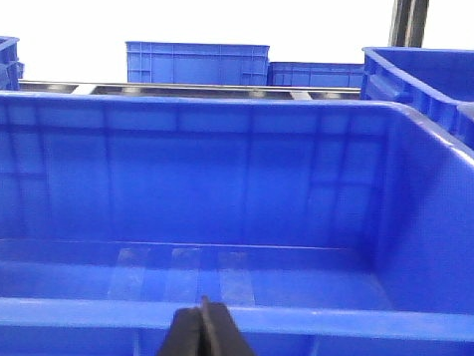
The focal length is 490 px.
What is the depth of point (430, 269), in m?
0.379
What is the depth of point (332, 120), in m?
0.463
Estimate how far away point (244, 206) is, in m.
0.506
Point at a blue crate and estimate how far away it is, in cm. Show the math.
Position in the image: (169, 63)
Endpoints: (128, 61), (267, 65)
Apparent span = sqrt((267 - 128)^2 + (65 - 61)^2) = 139 px
Real span ≈ 37.9 cm
Depth = focal length * real span / apparent span = 490 * 37.9 / 139 = 133.6 cm
